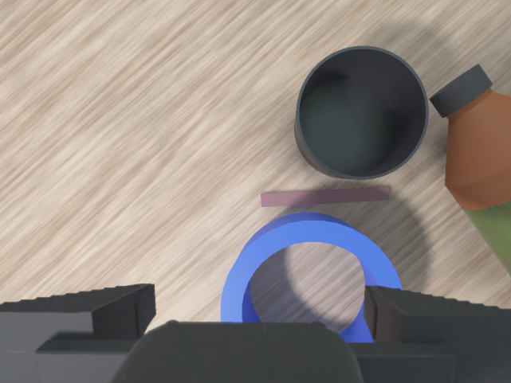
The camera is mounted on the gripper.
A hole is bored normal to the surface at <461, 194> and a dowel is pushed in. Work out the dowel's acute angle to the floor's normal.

80°

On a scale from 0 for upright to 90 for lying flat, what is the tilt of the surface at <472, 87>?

88°

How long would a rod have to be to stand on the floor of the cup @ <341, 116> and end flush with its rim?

2 in

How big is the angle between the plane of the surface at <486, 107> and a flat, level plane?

36°

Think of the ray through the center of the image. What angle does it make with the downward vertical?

5°

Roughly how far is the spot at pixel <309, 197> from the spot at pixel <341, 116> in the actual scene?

2 in

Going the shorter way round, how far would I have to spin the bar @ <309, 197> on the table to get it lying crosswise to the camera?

3°

